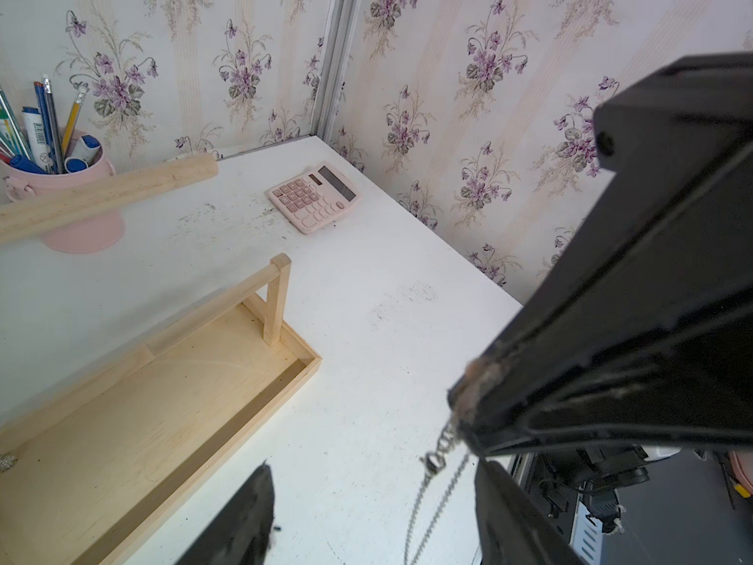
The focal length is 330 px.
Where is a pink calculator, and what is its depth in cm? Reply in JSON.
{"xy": [316, 197], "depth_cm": 63.8}
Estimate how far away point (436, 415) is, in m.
0.48
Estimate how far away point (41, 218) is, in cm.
18.8
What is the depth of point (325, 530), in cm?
35.1
